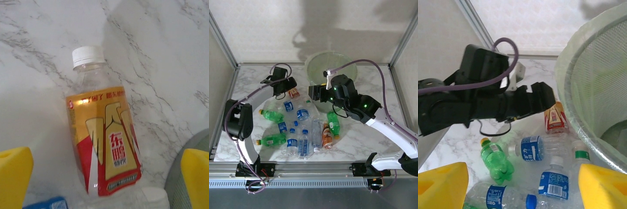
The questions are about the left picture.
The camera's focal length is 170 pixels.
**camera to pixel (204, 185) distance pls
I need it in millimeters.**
75 millimeters from the camera.

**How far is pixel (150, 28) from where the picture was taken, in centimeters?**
It's 23.0 centimeters away.

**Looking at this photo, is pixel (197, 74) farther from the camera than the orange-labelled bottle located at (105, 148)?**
yes

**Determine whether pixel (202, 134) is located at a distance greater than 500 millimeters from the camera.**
no

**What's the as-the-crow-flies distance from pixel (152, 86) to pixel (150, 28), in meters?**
About 0.079 meters, straight-line.

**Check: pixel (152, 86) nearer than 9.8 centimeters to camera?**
no

